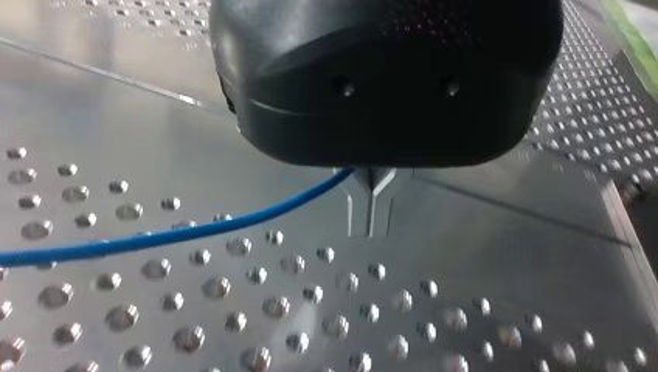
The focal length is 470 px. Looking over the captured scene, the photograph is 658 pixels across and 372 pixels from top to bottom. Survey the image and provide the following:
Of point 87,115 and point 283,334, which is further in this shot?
point 87,115

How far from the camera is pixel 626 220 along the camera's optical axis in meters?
0.237

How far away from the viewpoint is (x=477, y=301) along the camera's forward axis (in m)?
0.174

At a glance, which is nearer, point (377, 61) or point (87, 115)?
point (377, 61)

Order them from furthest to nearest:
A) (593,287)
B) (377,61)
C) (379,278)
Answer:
(593,287) → (379,278) → (377,61)

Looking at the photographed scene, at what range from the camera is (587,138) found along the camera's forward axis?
0.305 m

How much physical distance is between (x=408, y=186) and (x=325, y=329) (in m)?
0.092

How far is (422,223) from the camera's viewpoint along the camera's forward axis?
7.90 inches

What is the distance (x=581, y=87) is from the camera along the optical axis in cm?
37.5

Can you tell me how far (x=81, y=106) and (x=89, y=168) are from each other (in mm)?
43

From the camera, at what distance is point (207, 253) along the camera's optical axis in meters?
0.160

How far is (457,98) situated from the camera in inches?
3.13

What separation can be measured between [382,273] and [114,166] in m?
0.110

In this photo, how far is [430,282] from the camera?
17.5cm

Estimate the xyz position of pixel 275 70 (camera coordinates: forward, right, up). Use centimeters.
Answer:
(7.7, -1.0, 2.1)

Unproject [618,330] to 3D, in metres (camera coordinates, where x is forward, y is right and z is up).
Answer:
(0.180, 0.108, -0.050)

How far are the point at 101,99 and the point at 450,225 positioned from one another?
165mm

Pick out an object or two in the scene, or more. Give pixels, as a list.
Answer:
- blue cable (193, 231)
